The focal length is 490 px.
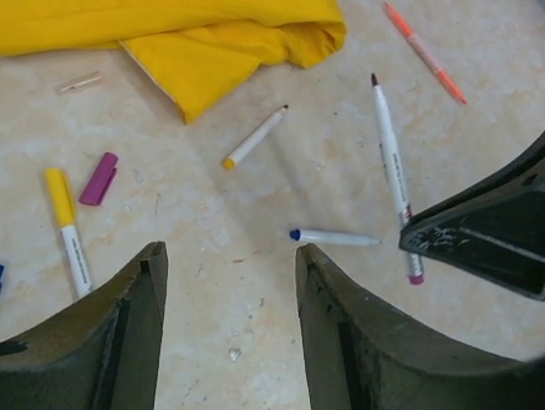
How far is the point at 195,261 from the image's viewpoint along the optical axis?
0.354 meters

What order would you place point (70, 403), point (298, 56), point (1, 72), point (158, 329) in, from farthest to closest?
1. point (298, 56)
2. point (1, 72)
3. point (158, 329)
4. point (70, 403)

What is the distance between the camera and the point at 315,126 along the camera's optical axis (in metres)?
0.439

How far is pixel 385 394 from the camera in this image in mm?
63

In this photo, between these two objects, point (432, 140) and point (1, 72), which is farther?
point (432, 140)

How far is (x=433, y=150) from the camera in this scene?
0.494 meters

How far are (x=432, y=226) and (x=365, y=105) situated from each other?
212 millimetres

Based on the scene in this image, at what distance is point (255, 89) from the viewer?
422 millimetres

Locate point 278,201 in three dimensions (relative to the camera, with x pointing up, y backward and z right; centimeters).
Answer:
(0.3, -39.9, 0.4)

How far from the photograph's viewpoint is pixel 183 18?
360mm

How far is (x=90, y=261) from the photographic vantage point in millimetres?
321

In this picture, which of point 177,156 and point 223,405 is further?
point 177,156

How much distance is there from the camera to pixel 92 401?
0.072 meters

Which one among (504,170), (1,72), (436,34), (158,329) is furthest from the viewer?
(436,34)

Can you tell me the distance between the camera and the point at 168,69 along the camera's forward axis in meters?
0.360

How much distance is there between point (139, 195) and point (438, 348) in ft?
0.987

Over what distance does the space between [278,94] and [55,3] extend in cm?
19.4

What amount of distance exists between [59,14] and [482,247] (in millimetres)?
314

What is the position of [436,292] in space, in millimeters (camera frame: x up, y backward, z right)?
(-76, -442, 143)

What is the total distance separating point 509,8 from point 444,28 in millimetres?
134

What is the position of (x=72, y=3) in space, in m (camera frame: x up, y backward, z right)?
(0.144, -0.331, -0.142)

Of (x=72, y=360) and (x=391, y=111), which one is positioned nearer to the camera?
(x=72, y=360)

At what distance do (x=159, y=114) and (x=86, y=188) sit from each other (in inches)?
3.45
